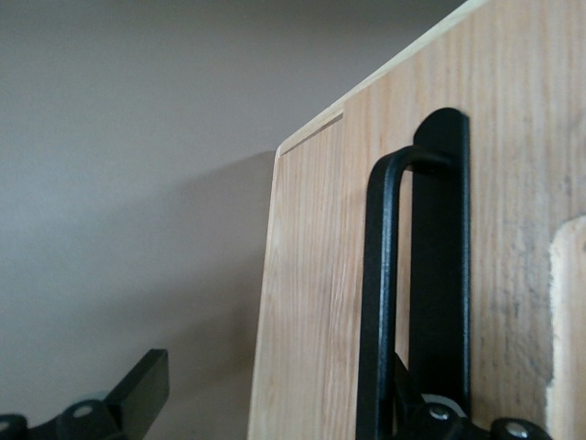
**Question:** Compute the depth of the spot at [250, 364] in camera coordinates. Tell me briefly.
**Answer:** The spot at [250, 364] sits about 36.5 cm away.

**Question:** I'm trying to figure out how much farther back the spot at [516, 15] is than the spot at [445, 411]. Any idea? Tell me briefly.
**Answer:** Looks like 3.3 cm.

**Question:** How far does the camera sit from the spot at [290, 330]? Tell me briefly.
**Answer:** I'd estimate 26.6 cm.

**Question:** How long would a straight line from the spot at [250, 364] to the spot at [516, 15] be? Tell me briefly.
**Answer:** 34.7 cm or so.

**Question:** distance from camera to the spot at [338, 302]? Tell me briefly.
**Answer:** It's 20.8 cm away.

